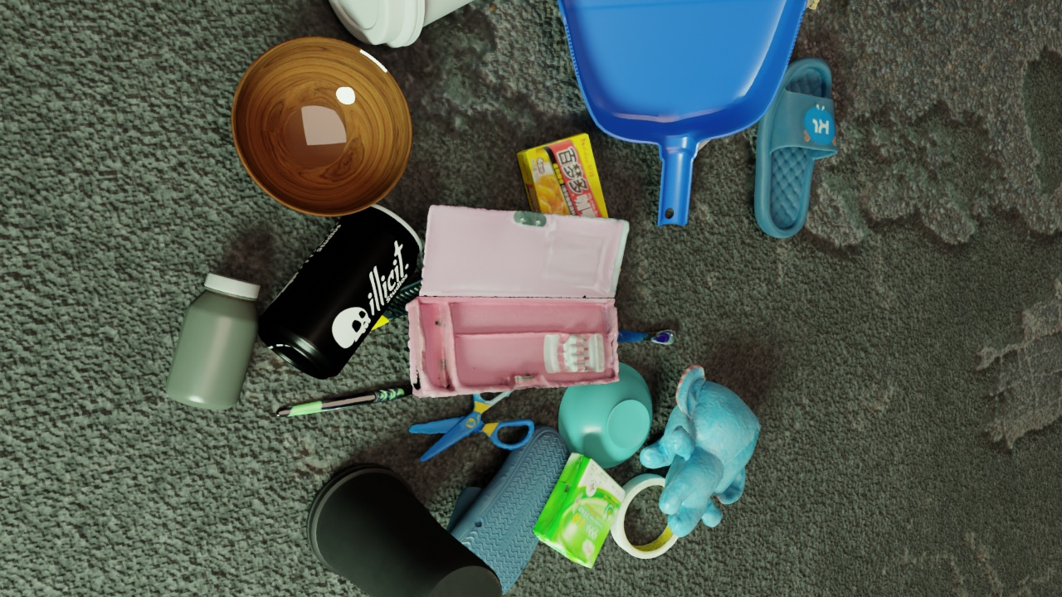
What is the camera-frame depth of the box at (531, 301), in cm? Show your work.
Opposite edges: (407, 311), (617, 311)
Physical span parallel to the image plane ~ 20.3 cm
Span in pixels = 617 - 407 = 210 px
Focal length ~ 760 px
Depth = focal length * physical span / span in pixels = 760 * 20.3 / 210 = 73.5 cm
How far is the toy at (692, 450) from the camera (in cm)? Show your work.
Opposite edges: (742, 399), (672, 532)
Physical span parallel to the image plane ~ 16.6 cm
Span in pixels = sqrt((742 - 672)**2 + (532 - 399)**2) = 150 px
Depth = focal length * physical span / span in pixels = 760 * 16.6 / 150 = 84.1 cm
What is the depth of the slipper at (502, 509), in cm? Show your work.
Opposite edges: (452, 536), (563, 439)
Physical span parallel to the image plane ~ 14.9 cm
Span in pixels = sqrt((563 - 452)**2 + (536 - 439)**2) = 147 px
Depth = focal length * physical span / span in pixels = 760 * 14.9 / 147 = 77.0 cm
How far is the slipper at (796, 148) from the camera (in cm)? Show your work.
Opposite edges: (802, 58), (791, 235)
Physical span parallel to the image plane ~ 20.8 cm
Span in pixels = sqrt((802 - 791)**2 + (235 - 58)**2) = 177 px
Depth = focal length * physical span / span in pixels = 760 * 20.8 / 177 = 89.3 cm
